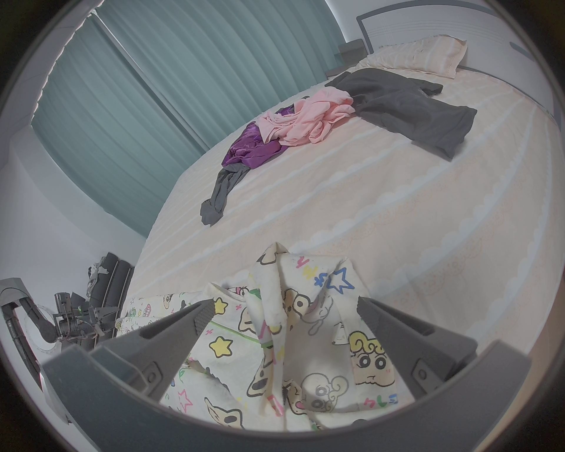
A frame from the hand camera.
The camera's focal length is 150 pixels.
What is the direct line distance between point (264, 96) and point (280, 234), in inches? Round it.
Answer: 59in
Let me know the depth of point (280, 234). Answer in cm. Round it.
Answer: 20cm
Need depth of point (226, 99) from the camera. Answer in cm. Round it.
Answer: 105cm
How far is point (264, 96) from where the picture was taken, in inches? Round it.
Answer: 44in
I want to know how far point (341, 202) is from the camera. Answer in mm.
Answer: 182mm
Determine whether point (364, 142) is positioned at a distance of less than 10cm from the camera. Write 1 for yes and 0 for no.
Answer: 0
